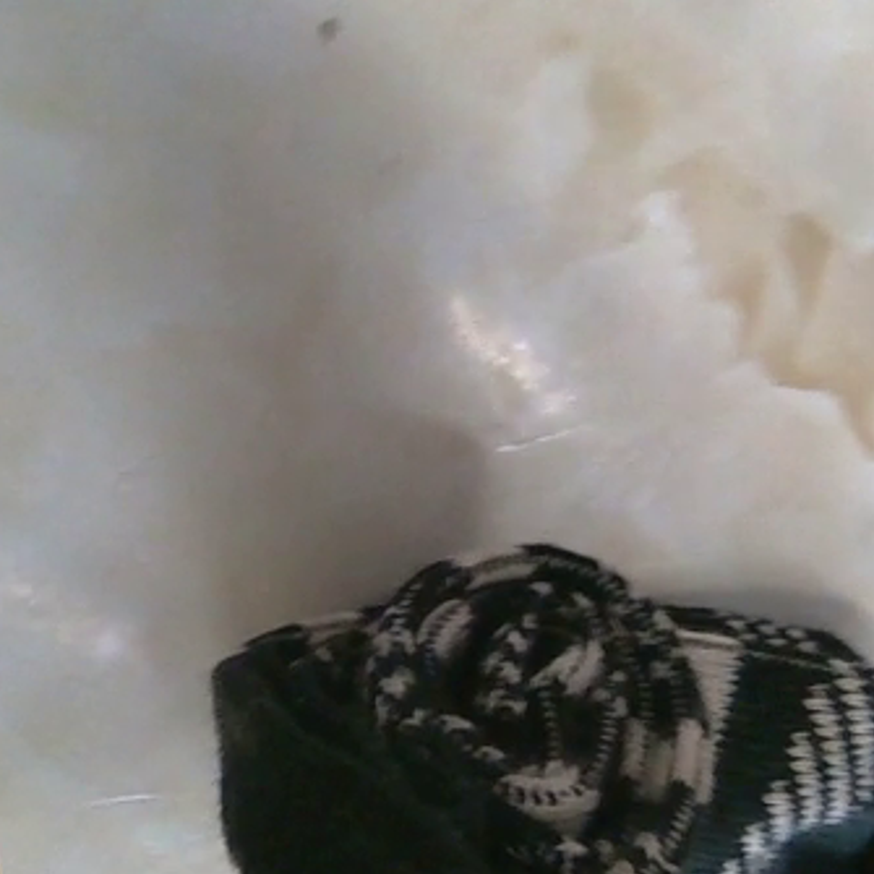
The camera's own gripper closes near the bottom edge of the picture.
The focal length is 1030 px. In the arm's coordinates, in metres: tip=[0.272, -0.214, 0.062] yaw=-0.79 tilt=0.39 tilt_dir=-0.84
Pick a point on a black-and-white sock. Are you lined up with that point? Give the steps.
Black-and-white sock: at (528, 797)
Going straight down, the gripper lands at: (453, 855)
Gap right in the image ≈ 0.008 m
Gap up in the image ≈ 0.004 m
Image right, in the arm's axes = (cos(yaw), sin(yaw)) = (cos(-0.79), sin(-0.79)) = (0.704, -0.710)
Image up, in the arm's axes = (-sin(yaw), cos(yaw)) = (0.710, 0.704)
Move = gap right × image right + gap up × image up = 0.008 × (0.704, -0.710) + 0.004 × (0.710, 0.704) = (0.008, -0.003) m
Target = tip + move = (0.272, -0.214) + (0.008, -0.003) = (0.280, -0.217) m
Distance to move = √(0.008² + (-0.003)²) = 0.009 m
Lined up (within 0.02 m)? 0.009 < 0.02, so yes
